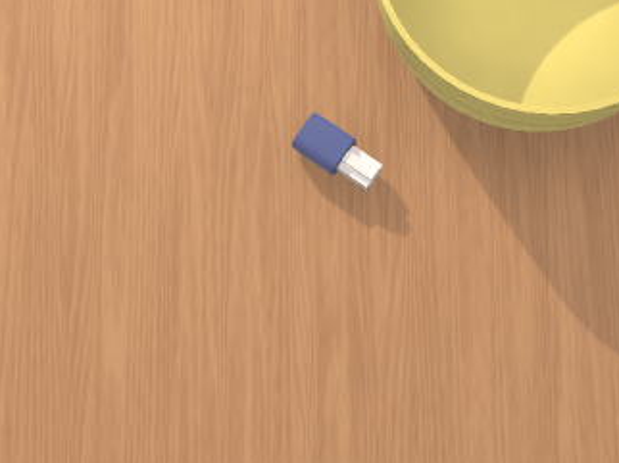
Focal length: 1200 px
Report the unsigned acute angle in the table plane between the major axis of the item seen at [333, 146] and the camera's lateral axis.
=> approximately 35°
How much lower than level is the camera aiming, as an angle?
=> approximately 79°
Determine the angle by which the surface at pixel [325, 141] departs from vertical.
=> approximately 90°
